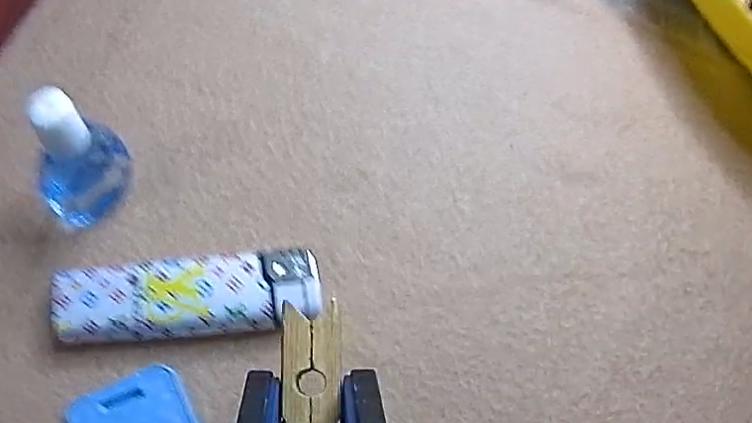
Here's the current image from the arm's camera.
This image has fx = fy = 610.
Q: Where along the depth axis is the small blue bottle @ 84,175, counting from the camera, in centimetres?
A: 17.5 centimetres
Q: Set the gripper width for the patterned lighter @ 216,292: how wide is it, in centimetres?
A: 2.3 centimetres
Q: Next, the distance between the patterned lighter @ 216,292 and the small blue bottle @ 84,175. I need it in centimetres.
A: 5.3 centimetres
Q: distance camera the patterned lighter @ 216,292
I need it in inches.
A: 6.9 inches
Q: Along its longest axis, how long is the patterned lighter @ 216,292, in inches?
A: 3.2 inches
